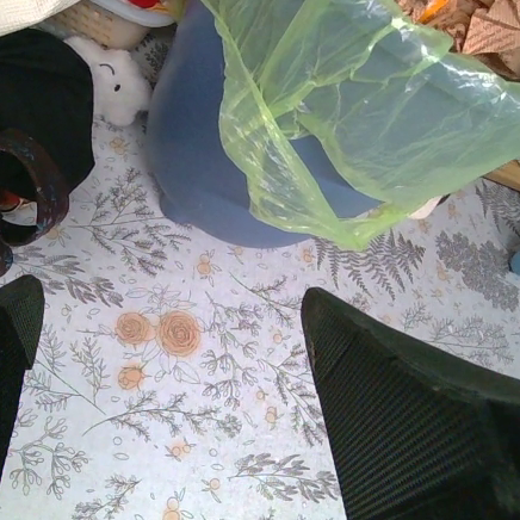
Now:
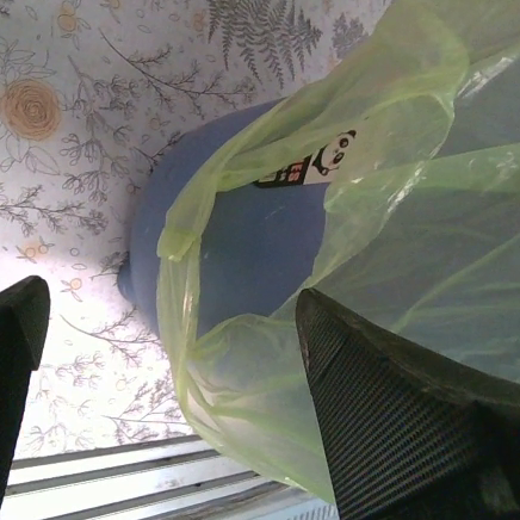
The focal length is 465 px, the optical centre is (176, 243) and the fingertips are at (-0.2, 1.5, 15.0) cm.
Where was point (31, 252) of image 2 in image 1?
[177, 451]
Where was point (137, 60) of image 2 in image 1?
[259, 289]
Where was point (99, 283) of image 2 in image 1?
[236, 484]
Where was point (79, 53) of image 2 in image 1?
[213, 288]
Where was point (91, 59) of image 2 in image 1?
[222, 292]
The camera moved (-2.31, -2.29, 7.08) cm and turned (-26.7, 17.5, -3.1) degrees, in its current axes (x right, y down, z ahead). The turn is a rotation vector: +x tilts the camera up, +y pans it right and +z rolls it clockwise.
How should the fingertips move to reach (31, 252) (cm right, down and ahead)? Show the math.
Match in image 1: (177, 451)
Lens distortion: small, but there's too little parallax to triangulate reliably
Depth by eye: about 30.8 cm
Right of the camera = (x - centre x) * depth / focal length = (31 - 176) * 30.8 / 465 = -9.6 cm
Down from the camera = (y - centre y) * depth / focal length = (252 - 243) * 30.8 / 465 = 0.6 cm
Offset = (right, down, depth) - fingertips = (-9.6, 0.6, 30.8) - (-0.2, 1.5, 15.0) = (-9.4, -0.9, 15.8) cm
Is that point where the fingertips would close? no
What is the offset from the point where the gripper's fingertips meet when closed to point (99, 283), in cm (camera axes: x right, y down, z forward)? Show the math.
Match in image 1: (236, 484)
Lens distortion: small, but there's too little parallax to triangulate reliably
Depth by eye: about 34.0 cm
Right of the camera = (x - centre x) * depth / focal length = (99 - 176) * 34.0 / 465 = -5.6 cm
Down from the camera = (y - centre y) * depth / focal length = (283 - 243) * 34.0 / 465 = 2.9 cm
Offset = (right, down, depth) - fingertips = (-5.6, 2.9, 34.0) - (-0.2, 1.5, 15.0) = (-5.4, 1.4, 19.0) cm
Is that point where the fingertips would close? no
